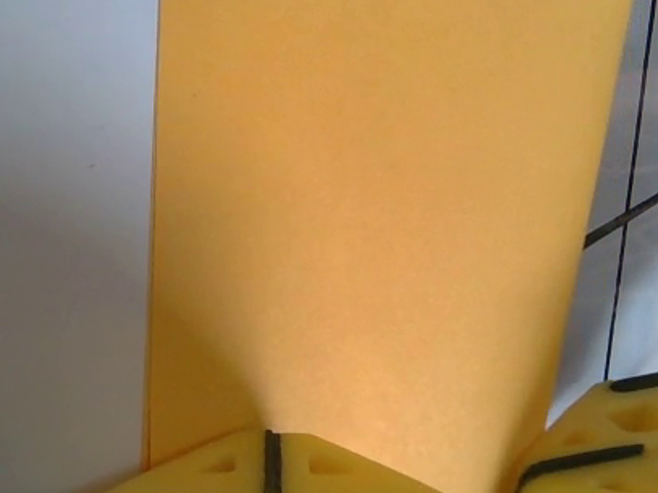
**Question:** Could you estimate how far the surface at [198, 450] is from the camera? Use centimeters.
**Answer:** The surface at [198, 450] sits about 8.4 cm away.

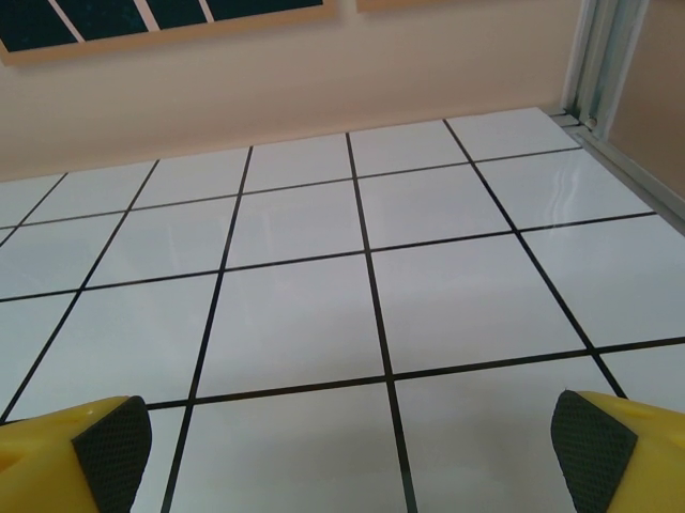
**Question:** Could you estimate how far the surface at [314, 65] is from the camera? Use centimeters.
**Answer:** The surface at [314, 65] sits about 42.4 cm away.

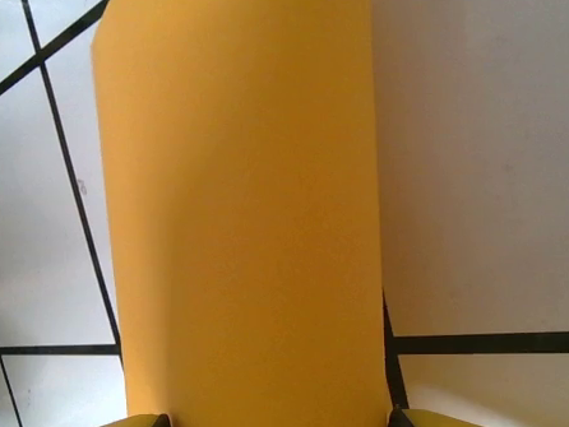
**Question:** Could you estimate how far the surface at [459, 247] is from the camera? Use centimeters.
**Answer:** The surface at [459, 247] sits about 9.6 cm away.

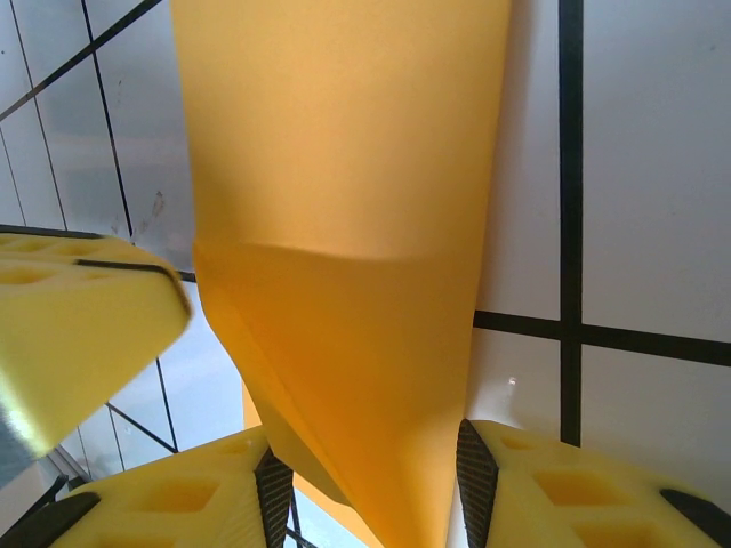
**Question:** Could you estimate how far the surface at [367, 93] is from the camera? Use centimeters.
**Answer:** The surface at [367, 93] sits about 10.2 cm away.

